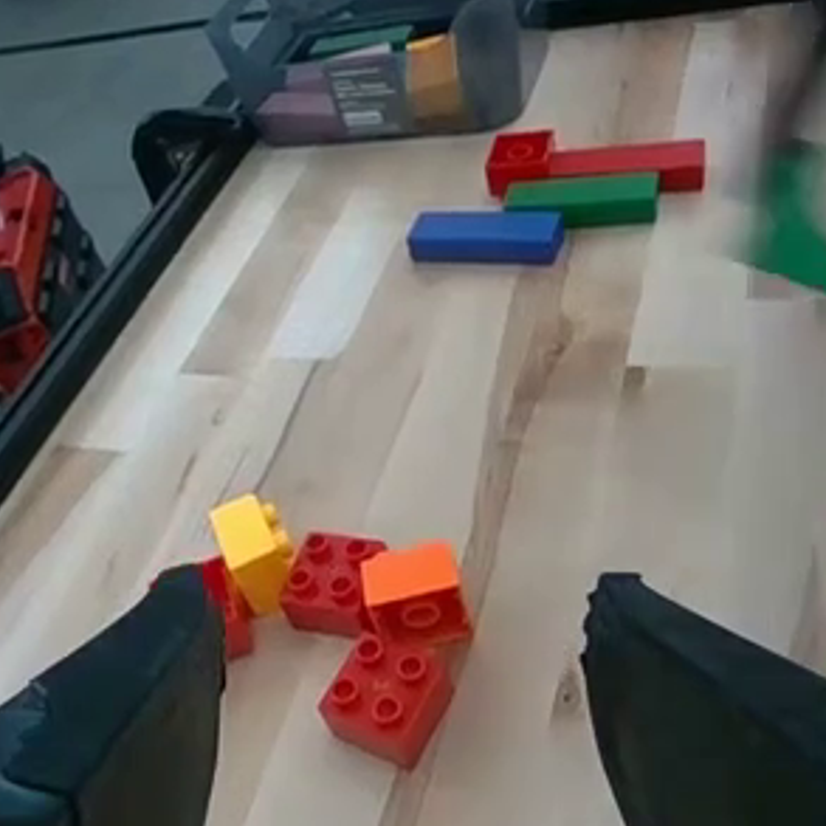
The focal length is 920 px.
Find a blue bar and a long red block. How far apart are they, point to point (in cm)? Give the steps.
Blue bar: pixel (469, 235), depth ≈ 45.6 cm
Long red block: pixel (387, 697), depth ≈ 28.9 cm
Difference across the image ≈ 19.3 cm
Depth difference = 45.6 − 28.9 = 16.7 cm
Distance = √(difference across the image² + depth difference²) = √(19.3² + 16.7²) = 25.5 cm
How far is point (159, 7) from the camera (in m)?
3.415
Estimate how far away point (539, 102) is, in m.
0.550
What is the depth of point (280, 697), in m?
0.325
